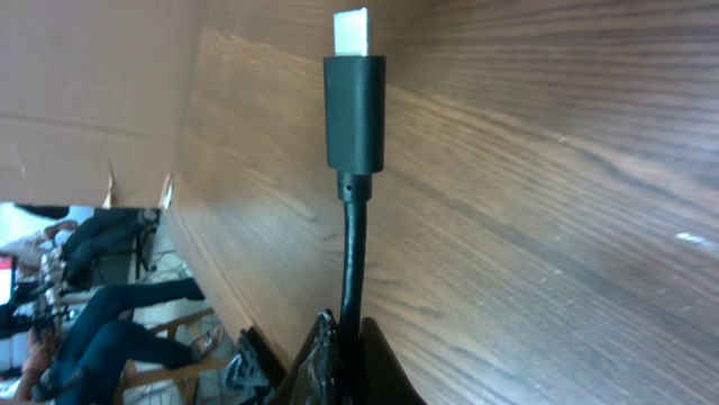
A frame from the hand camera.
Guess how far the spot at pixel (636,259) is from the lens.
21.1 cm.
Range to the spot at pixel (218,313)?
59.7 cm.
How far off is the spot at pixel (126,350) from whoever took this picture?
162.7 cm.
